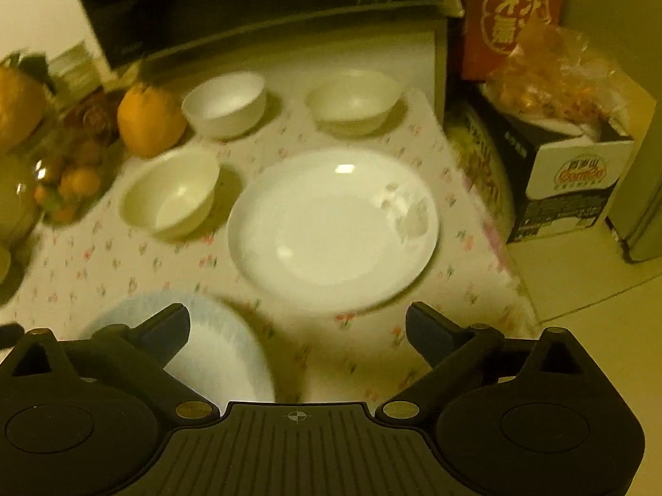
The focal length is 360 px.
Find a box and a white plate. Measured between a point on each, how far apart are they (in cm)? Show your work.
Box: pixel (562, 178), depth: about 46.9 cm
White plate: pixel (335, 231), depth: about 30.5 cm
Offset in the image plane: about 41.5 cm
Depth offset = 46.9 - 30.5 = 16.4 cm
Total distance = sqrt(offset in the image plane^2 + depth offset^2) = sqrt(41.5^2 + 16.4^2) = 44.6 cm
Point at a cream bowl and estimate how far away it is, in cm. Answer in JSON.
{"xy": [167, 199], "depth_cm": 37.1}
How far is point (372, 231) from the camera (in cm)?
29.7
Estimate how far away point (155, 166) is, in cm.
36.1
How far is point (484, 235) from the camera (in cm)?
26.7
